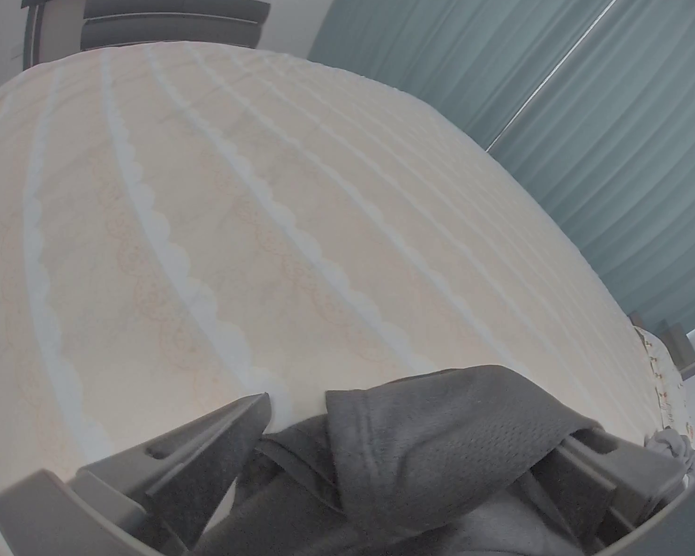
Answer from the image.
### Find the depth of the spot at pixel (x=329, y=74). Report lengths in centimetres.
The camera is 51.2cm from the spot at pixel (x=329, y=74).

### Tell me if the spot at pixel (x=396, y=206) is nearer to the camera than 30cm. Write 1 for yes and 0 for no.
1

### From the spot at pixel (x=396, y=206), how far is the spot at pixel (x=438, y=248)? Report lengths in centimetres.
Best guess: 6.1cm.

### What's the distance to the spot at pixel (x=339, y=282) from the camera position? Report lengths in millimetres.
It's about 157mm away.

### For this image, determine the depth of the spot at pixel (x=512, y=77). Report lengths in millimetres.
It's about 865mm away.

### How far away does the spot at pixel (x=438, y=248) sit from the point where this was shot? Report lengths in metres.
Its depth is about 0.228m.

